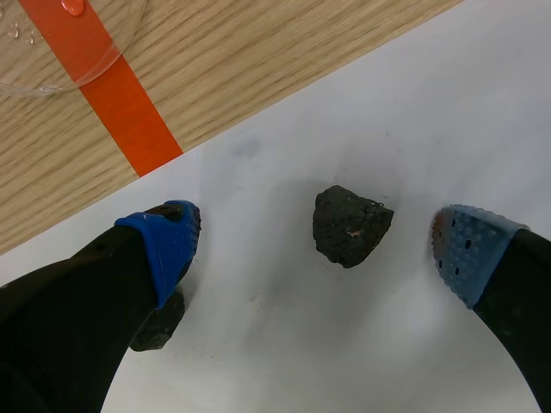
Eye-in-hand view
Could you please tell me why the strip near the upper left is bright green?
Sorry, it's actually orange-red.
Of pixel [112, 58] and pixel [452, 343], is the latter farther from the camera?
Yes.
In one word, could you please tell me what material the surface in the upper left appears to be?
Wood
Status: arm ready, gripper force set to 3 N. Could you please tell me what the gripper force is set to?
It's set to 3 N.
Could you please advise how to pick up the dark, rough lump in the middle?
Gently, please, as it may crumble.
